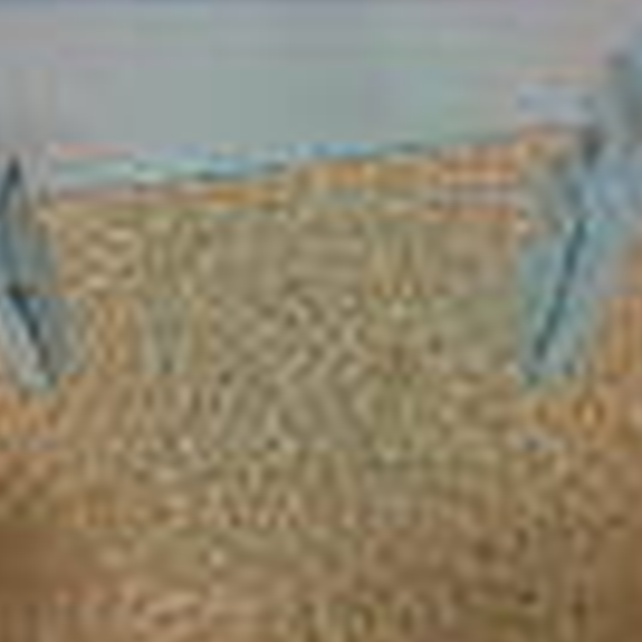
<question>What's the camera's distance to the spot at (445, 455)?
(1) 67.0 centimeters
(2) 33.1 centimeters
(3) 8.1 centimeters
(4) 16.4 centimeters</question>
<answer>2</answer>
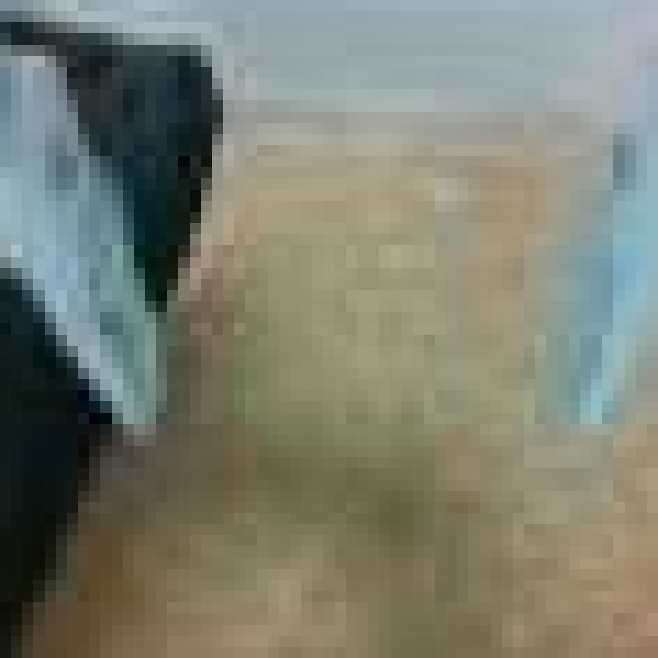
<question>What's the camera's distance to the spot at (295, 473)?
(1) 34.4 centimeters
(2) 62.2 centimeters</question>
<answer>1</answer>
